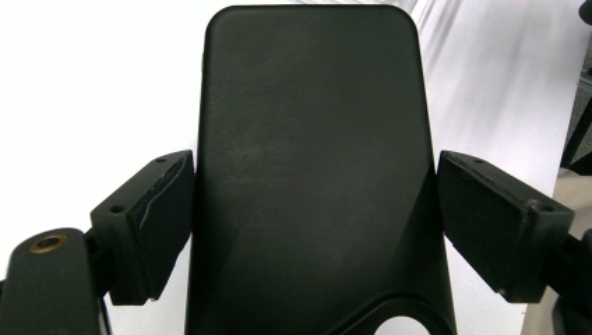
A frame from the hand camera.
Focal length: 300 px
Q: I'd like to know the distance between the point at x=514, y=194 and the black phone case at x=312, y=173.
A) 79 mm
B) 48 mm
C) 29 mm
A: B) 48 mm
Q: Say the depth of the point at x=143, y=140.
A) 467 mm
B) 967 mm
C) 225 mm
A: C) 225 mm
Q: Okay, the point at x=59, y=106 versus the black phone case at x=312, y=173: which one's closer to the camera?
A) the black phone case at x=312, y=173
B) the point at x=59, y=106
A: A) the black phone case at x=312, y=173
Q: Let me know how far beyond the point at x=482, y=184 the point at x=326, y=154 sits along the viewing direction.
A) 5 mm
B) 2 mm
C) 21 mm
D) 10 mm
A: C) 21 mm
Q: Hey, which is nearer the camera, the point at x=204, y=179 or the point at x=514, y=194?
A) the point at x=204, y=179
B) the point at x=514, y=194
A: B) the point at x=514, y=194
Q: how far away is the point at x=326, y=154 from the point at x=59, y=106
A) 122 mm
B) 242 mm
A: B) 242 mm
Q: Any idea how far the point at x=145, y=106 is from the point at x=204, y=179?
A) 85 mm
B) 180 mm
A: B) 180 mm
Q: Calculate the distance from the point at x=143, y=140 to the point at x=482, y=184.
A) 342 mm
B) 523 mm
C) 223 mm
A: C) 223 mm
